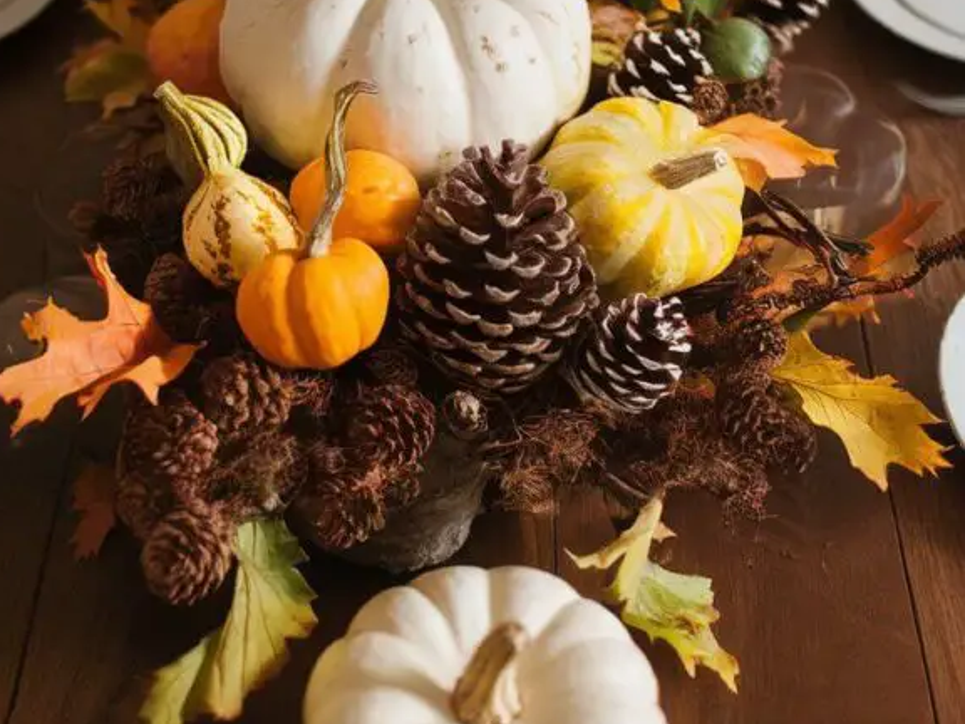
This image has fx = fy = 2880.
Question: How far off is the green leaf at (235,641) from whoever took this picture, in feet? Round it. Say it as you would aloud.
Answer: four feet

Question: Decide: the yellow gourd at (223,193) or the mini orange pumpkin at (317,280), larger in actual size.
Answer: the mini orange pumpkin

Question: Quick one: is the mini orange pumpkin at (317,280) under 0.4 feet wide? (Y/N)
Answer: Y

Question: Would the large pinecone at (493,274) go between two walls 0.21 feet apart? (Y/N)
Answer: N

